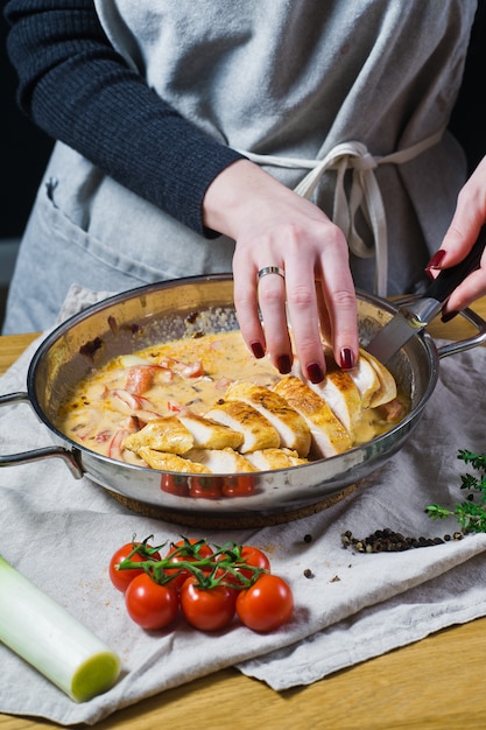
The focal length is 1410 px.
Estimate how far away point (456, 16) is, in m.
1.221
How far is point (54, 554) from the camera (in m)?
0.972
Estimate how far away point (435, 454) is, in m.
1.077
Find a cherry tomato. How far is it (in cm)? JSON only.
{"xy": [150, 603], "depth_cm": 89.3}
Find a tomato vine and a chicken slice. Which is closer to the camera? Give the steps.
Tomato vine: at (201, 584), depth ~ 89.6 cm
Chicken slice: at (274, 414), depth ~ 101.4 cm
Compare the depths: 89.6 < 101.4
Closer to the camera: tomato vine
